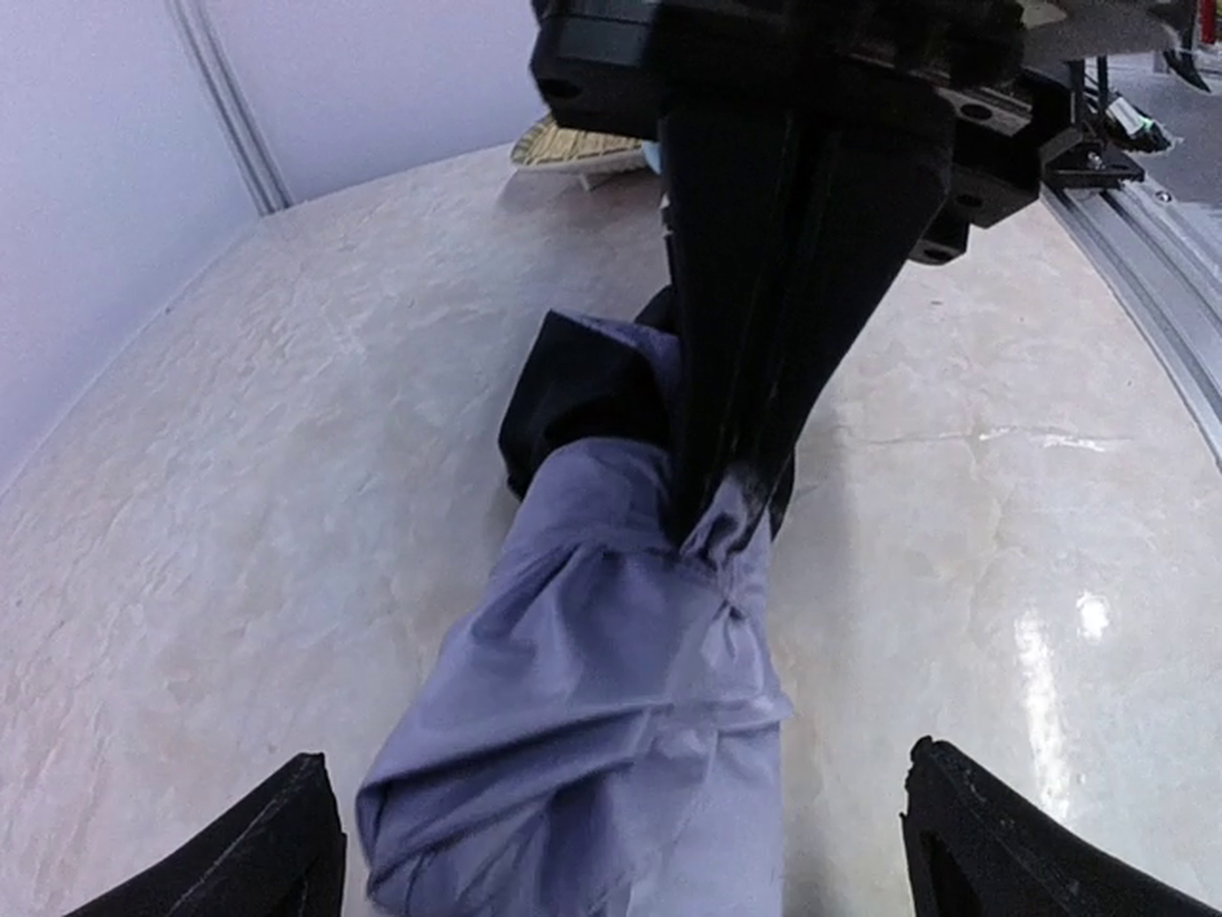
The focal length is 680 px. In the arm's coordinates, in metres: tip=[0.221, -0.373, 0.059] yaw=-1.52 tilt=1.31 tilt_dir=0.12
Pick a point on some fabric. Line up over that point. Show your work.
Fabric: pixel (579, 765)
Spot straight below the gripper: (621, 793)
Offset right in the image ≈ -0.002 m
Offset up in the image ≈ 0.000 m
Image right, in the arm's axes = (cos(yaw), sin(yaw)) = (cos(-1.52), sin(-1.52)) = (0.051, -0.999)
Image up, in the arm's axes = (-sin(yaw), cos(yaw)) = (0.999, 0.051)
Move = offset right × image right + offset up × image up = -0.002 × (0.051, -0.999) + 0.000 × (0.999, 0.051) = (0.000, 0.002) m
Goal = tip + move = (0.221, -0.373) + (0.000, 0.002) = (0.221, -0.371) m
Distance to move = √(0.000² + 0.002²) = 0.002 m
Lined up before the move (within 0.02 m)? 0.002 < 0.02, so yes
